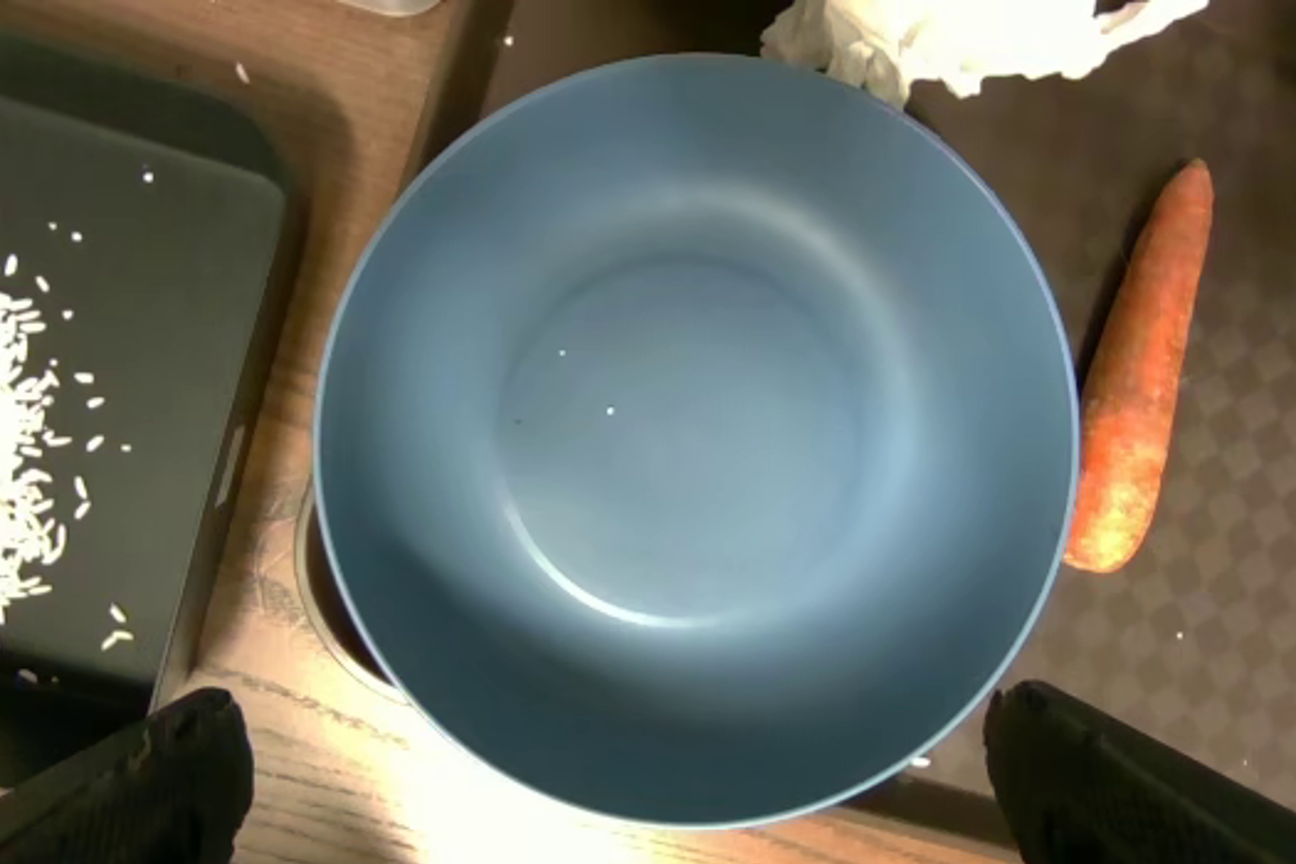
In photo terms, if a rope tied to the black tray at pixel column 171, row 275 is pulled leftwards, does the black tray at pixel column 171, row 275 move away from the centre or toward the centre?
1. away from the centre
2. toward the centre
1. away from the centre
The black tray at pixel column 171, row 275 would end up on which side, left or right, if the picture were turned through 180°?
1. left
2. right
2. right
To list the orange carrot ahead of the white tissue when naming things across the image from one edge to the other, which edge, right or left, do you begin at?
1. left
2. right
2. right
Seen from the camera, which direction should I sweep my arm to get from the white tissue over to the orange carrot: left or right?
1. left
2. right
2. right
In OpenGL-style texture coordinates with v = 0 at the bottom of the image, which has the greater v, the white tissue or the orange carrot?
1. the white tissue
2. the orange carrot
1. the white tissue
